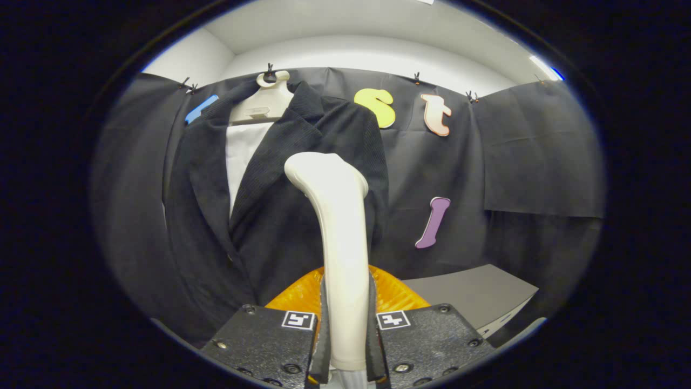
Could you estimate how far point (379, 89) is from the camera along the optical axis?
2.252 ft

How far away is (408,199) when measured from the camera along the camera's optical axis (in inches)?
29.19

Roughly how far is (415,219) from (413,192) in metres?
0.143

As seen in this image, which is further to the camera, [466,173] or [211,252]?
[466,173]

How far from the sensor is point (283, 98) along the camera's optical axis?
0.255 metres

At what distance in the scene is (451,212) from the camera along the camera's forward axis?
81.9 cm

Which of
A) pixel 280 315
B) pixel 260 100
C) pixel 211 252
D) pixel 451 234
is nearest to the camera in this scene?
pixel 280 315

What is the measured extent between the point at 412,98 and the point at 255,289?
1018 millimetres

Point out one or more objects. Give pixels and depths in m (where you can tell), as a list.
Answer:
- dark jacket (283, 204): 0.228 m
- grey tabletop (475, 294): 0.340 m
- cream garment steamer (337, 227): 0.119 m
- pale hanger (268, 99)
- white shirt panel (243, 154): 0.231 m

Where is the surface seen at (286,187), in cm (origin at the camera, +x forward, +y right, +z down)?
(22.9, -8.5, -2.2)

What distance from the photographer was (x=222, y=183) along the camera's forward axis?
221 millimetres

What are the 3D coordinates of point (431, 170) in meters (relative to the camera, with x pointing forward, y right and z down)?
(0.755, 0.382, -0.165)

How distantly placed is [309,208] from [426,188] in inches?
26.33

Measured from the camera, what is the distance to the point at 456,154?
76.4 cm

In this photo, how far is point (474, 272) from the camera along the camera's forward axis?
481 mm

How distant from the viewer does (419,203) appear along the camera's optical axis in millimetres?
755

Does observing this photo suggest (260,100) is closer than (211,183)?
No

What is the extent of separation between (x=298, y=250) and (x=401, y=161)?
0.638 m
